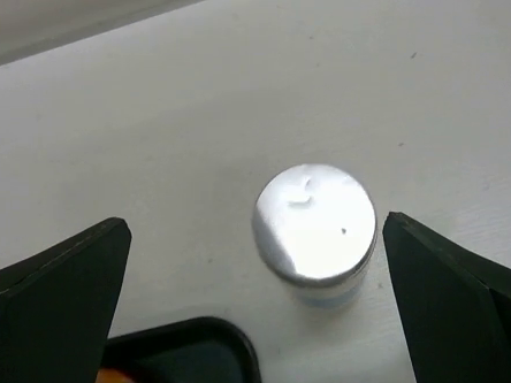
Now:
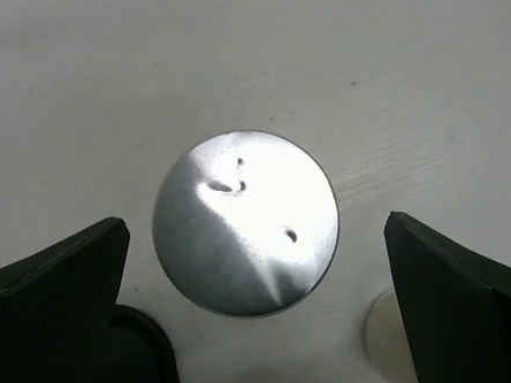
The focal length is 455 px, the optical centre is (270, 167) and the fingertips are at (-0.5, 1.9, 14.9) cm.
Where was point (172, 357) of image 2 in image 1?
[256, 365]
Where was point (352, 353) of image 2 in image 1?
[407, 370]
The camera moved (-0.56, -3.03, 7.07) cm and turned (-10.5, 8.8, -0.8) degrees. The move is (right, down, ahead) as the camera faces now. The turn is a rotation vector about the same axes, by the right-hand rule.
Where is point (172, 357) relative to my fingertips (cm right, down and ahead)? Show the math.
In image 1: (256, 365)
Lens distortion: small
Without the rotation = (256, 365) rotated by (10.5, -8.8, 0.8) degrees = (186, 274)
Disparity in y = 274 − 357 = -83 px
Pixels from centre = 274 − 167 = 107 px
Depth = (focal length × move down − pixels from centre × move ahead) / disparity = (455 × (-3.03) − 107 × 7.07) / (-83) = (-1378.65 − 756.49) / (-83) = -2135.14 / (-83) = 25.7 cm
Right of the camera = (x − centre x) × depth / focal length = (172 − 270) × 25.7 / 455 = -5.5 cm
Down from the camera = (y − centre y) × depth / focal length = (357 − 167) × 25.7 / 455 = 10.7 cm
From the fingertips = (right, down, depth) − fingertips = (-5.5, 10.7, 25.7) − (-0.5, 1.9, 14.9) = (-5.0, 8.8, 10.8) cm
Between the fingers? no
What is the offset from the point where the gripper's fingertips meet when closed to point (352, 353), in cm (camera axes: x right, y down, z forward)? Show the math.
In image 1: (407, 370)
Lens distortion: small
Without the rotation = (407, 370) rotated by (10.5, -8.8, 0.8) degrees = (326, 273)
Disparity in y = 273 − 353 = -80 px
Pixels from centre = 273 − 167 = 106 px
Depth = (focal length × move down − pixels from centre × move ahead) / disparity = (455 × (-3.03) − 106 × 7.07) / (-80) = (-1378.65 − 749.42) / (-80) = -2128.07 / (-80) = 26.6 cm
Right of the camera ≈ 4.9 cm
Down from the camera ≈ 11.0 cm
From the fingertips = (right, down, depth) − fingertips = (4.9, 11.0, 26.6) − (-0.5, 1.9, 14.9) = (5.4, 9.1, 11.7) cm
Between the fingers? no
